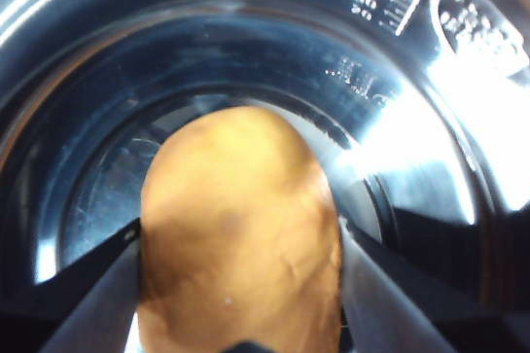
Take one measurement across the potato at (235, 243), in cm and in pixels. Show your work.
True size: about 5.2 cm
Opposite edges: (141, 243), (338, 243)
Size in the image = 338 - 141 = 197 px
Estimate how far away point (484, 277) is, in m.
0.119
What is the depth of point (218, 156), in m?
0.111
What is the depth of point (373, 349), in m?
0.104
